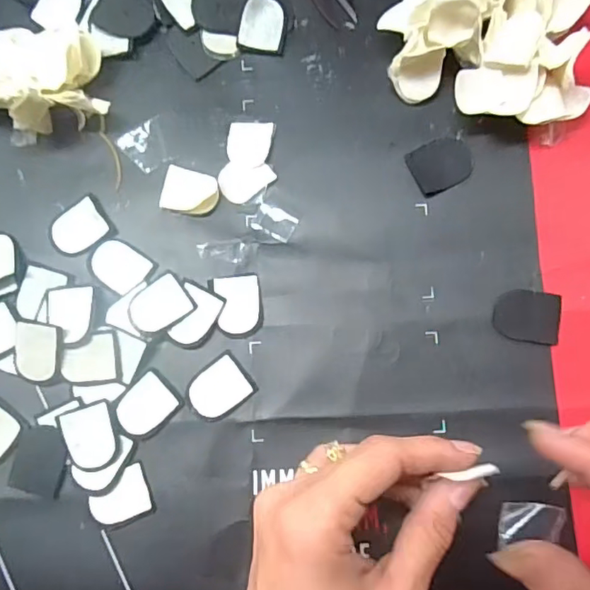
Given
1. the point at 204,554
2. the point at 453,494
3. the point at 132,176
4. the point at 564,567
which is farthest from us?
the point at 132,176

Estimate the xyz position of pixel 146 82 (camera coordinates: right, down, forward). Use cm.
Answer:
(-8.6, -12.4, 32.6)

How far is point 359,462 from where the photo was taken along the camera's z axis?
0.648ft

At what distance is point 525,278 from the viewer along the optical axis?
11.50 inches

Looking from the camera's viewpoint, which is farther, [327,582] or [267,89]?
[267,89]

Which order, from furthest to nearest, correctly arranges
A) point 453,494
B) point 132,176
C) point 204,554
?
point 132,176
point 204,554
point 453,494

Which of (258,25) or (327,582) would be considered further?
(258,25)

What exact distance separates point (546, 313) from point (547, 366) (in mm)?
28

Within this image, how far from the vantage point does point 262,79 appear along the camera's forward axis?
32.4 centimetres

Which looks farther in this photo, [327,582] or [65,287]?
[65,287]

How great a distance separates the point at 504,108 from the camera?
11.11 inches

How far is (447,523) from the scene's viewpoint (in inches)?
8.22

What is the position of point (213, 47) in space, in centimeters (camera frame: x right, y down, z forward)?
(-4.7, -14.4, 32.4)

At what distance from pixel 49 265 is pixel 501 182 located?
0.254 meters

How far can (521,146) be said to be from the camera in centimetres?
30.0

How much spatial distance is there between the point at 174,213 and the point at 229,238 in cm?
3.4

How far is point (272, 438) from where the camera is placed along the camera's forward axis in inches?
11.29

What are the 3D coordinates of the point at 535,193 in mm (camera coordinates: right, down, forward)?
(133, -56, 298)

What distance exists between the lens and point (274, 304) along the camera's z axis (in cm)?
30.1

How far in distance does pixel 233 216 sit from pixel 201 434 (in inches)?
4.69

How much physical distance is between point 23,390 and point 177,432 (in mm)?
87

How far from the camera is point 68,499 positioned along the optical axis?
28.7 centimetres

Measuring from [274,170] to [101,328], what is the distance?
12.8 cm
